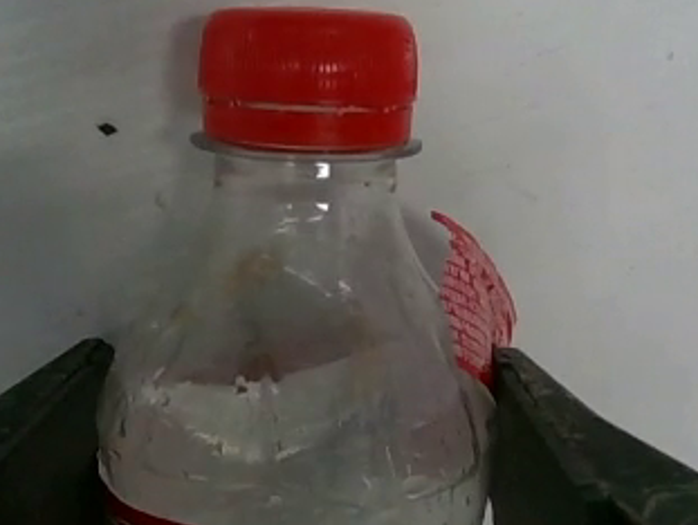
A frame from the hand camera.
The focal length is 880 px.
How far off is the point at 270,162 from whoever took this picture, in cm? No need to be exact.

12 cm.

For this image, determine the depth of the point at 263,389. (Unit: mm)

112 mm.

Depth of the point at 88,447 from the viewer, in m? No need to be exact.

0.13 m.

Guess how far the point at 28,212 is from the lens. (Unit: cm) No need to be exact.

13 cm.

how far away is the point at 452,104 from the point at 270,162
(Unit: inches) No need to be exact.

2 in.

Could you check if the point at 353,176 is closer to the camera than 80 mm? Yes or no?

No.

